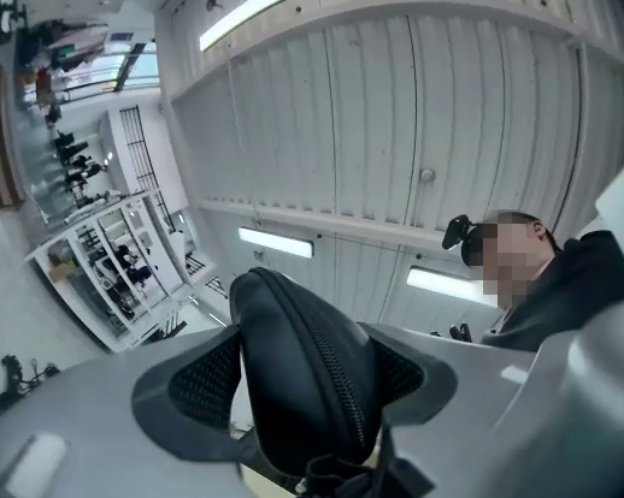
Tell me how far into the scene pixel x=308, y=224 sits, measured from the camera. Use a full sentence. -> Pixel x=308, y=224 has a depth from the camera of 205.9 cm.
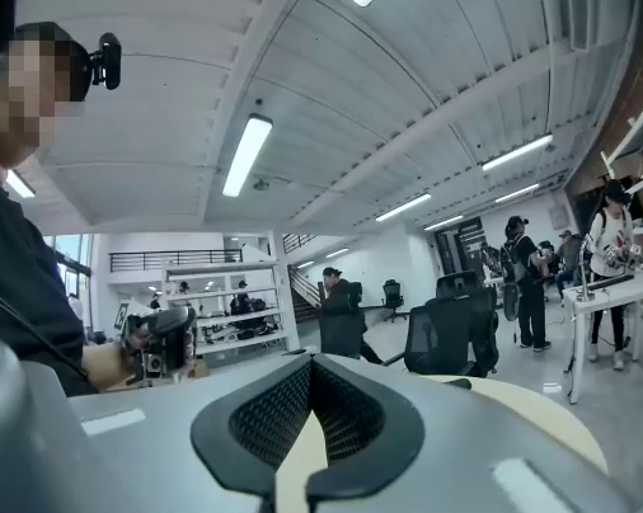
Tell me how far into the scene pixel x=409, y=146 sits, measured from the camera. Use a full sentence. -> Pixel x=409, y=146 has a depth from the camera of 212.7 cm.
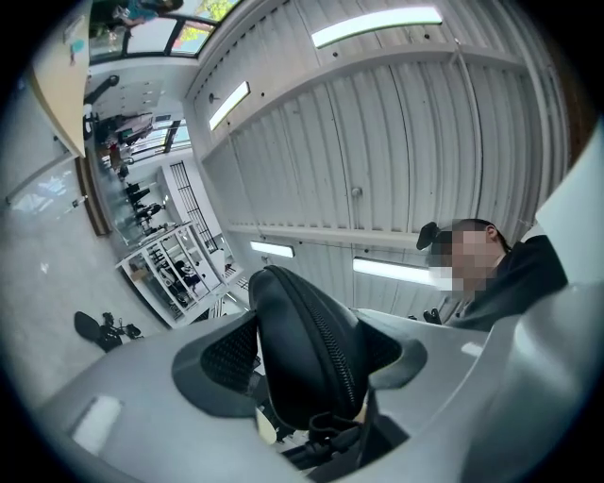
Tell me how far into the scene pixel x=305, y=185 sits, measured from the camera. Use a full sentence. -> Pixel x=305, y=185 has a depth from the camera of 198.7 cm.
